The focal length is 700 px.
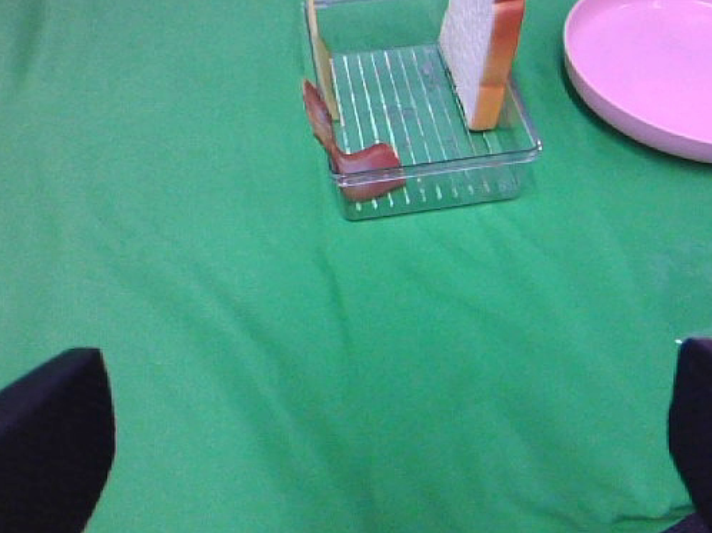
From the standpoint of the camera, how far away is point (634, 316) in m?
0.414

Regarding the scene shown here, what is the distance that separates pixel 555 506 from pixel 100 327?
27.0cm

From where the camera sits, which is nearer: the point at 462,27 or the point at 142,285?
the point at 142,285

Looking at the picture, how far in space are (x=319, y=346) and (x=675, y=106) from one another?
31.8 cm

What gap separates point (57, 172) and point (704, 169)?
1.474 ft

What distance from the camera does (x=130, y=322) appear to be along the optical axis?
42.9 centimetres

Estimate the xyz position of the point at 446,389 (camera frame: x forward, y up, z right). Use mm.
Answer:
(394, -67, 50)

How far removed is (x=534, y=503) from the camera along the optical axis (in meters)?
0.357

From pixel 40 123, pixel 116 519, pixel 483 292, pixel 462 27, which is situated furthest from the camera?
pixel 40 123

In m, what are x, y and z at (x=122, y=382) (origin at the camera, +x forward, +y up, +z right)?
(0.408, -0.063, -0.129)

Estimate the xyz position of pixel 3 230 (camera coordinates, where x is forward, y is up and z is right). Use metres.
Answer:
(0.474, 0.024, -0.228)

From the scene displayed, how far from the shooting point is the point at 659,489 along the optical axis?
357 millimetres

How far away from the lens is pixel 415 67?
55.1cm

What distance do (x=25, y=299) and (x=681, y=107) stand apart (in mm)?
463

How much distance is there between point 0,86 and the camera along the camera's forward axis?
559mm

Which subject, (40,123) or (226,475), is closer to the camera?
(226,475)

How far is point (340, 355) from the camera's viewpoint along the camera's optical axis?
0.409 metres

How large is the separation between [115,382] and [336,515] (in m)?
0.145

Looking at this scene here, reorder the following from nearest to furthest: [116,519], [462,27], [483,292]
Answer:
[116,519] < [483,292] < [462,27]

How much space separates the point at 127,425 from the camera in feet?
1.287

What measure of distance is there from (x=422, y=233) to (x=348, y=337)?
8.9 cm

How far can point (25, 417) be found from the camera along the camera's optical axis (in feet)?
0.321

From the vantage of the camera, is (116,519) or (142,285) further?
(142,285)
